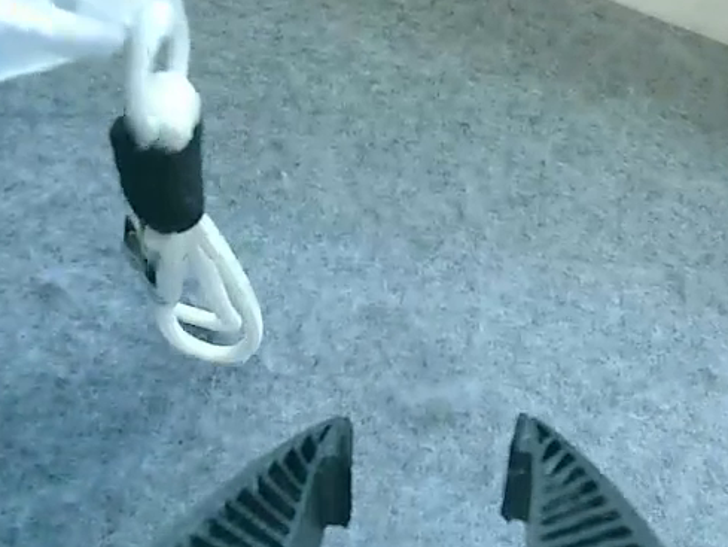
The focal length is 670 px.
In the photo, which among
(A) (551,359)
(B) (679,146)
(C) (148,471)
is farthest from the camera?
(B) (679,146)

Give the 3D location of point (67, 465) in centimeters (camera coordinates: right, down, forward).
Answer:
(-9.3, 6.1, 21.4)

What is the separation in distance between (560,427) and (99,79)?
24.5 cm

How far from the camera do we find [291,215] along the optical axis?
0.29m

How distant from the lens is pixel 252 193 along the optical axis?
0.953 feet

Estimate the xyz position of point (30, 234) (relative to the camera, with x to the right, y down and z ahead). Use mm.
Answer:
(-122, -14, 255)

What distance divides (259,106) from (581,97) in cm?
18.7

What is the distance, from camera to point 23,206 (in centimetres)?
26.1

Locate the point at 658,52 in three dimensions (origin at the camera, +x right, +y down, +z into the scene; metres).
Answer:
(0.190, -0.142, 0.432)

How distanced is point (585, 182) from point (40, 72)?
0.852ft

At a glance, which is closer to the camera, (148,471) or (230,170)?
(148,471)

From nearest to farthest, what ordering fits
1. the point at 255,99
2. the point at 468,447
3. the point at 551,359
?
the point at 468,447
the point at 551,359
the point at 255,99

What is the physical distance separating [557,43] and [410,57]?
0.10 metres

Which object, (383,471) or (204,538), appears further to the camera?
(383,471)

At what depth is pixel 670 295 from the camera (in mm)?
319

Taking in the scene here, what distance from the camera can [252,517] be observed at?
0.10m

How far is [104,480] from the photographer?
0.704 ft

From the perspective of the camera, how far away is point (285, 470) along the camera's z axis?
0.11 m

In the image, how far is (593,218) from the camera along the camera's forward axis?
0.33 m

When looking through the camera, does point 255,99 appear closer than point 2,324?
No

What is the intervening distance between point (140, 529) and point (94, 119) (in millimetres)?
170

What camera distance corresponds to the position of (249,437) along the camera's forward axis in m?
0.23

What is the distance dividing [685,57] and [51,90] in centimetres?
37.6
